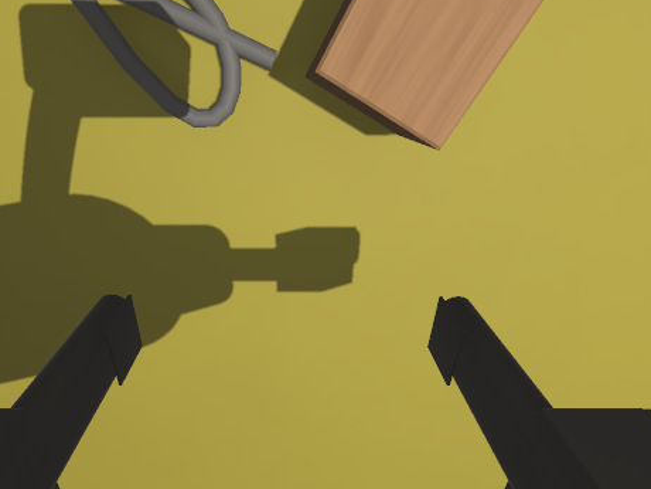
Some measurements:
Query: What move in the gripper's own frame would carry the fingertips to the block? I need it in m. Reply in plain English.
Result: In gripper coordinates, the offset from the fingertips to the block is 0.035m to the right, 0.068m up and 0.022m forward.
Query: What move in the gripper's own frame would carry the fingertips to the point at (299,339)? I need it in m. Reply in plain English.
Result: In gripper coordinates, the offset from the fingertips to the point at (299,339) is 0.006m to the right, 0.055m down and 0.057m forward.
